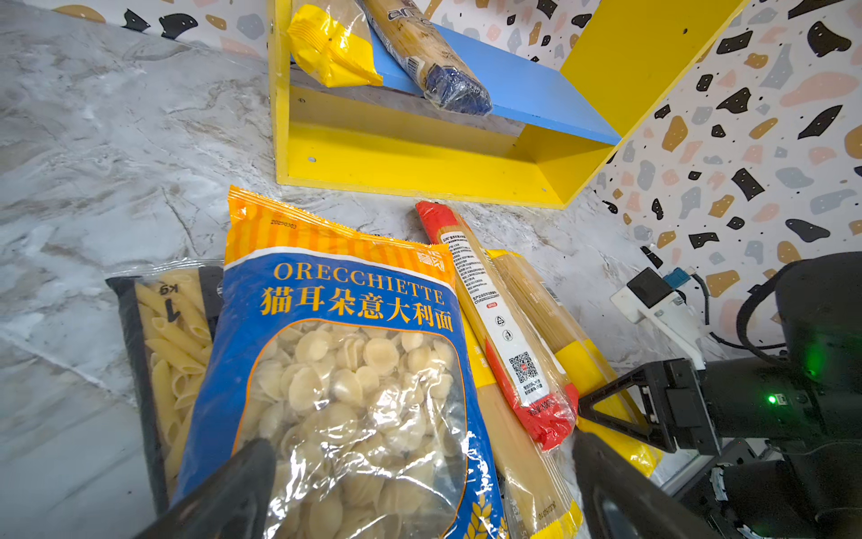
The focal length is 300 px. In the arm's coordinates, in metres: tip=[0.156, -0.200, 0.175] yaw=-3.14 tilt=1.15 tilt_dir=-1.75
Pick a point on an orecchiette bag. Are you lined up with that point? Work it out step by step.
Orecchiette bag: pixel (339, 373)
Going straight down, the gripper lands at: (363, 488)
Offset right in the picture ≈ -0.022 m
Offset up in the picture ≈ 0.050 m
Picture right, in the arm's axes = (cos(yaw), sin(yaw)) = (cos(-3.14), sin(-3.14)) = (-1.000, -0.002)
Picture up, in the arm's axes = (-sin(yaw), cos(yaw)) = (0.002, -1.000)
Move = offset right · picture right + offset up · picture up = -0.022 · (-1.000, -0.002) + 0.050 · (0.002, -1.000) = (0.022, -0.050) m
Target = tip + move = (0.156, -0.200) + (0.022, -0.050) = (0.178, -0.250) m
Distance to move = √(0.022² + (-0.050)²) = 0.055 m
Lined up (within 0.02 m)? 0.055 ≥ 0.02, so no
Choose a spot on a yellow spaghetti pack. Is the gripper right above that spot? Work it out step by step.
Yellow spaghetti pack: pixel (327, 30)
Going straight down, the gripper lands at: (363, 488)
Offset right in the picture ≈ -0.078 m
Offset up in the picture ≈ 0.269 m
Picture right, in the arm's axes = (cos(yaw), sin(yaw)) = (cos(-3.14), sin(-3.14)) = (-1.000, -0.002)
Picture up, in the arm's axes = (-sin(yaw), cos(yaw)) = (0.002, -1.000)
Move = offset right · picture right + offset up · picture up = -0.078 · (-1.000, -0.002) + 0.269 · (0.002, -1.000) = (0.079, -0.269) m
Target = tip + move = (0.156, -0.200) + (0.079, -0.269) = (0.235, -0.469) m
Distance to move = √(0.079² + (-0.269)²) = 0.280 m
Lined up (within 0.02 m)? 0.280 ≥ 0.02, so no
